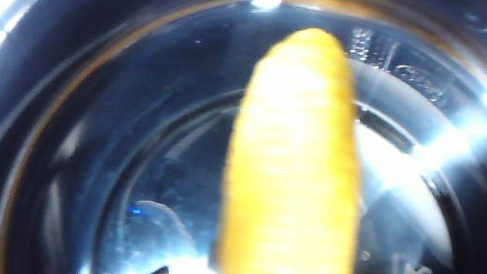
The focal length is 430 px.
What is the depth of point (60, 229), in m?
0.155
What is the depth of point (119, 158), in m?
0.157
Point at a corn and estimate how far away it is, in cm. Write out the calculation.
Position in the image: (289, 244)
Endpoints: (221, 225), (356, 233)
Apparent size = sqrt((356 - 221)^2 + (233 - 225)^2) = 135 px
True size ≈ 3.2 cm
Depth = focal length * true size / apparent size = 430 * 3.2 / 135 = 10.2 cm
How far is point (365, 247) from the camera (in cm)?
16.1
